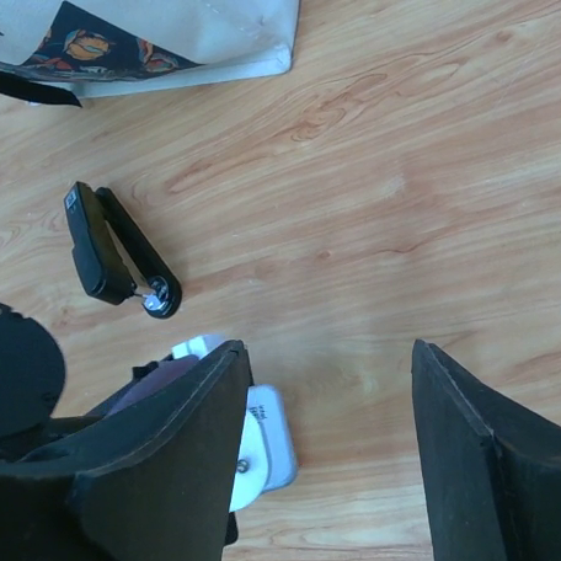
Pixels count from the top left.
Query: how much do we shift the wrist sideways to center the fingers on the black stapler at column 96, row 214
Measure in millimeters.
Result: left 188
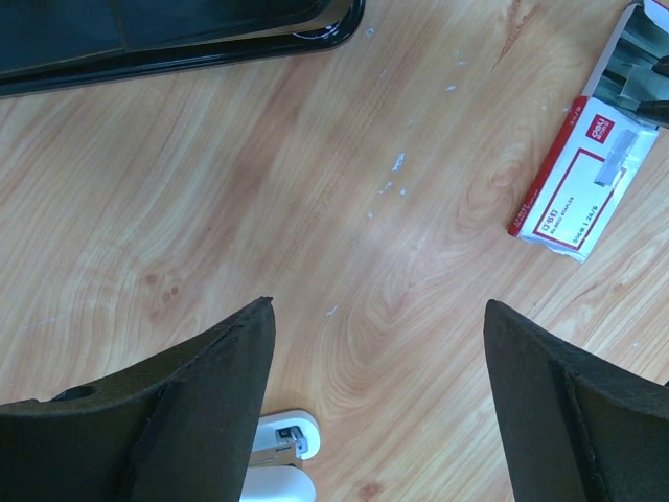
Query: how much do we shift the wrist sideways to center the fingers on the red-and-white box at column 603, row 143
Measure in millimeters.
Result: right 98
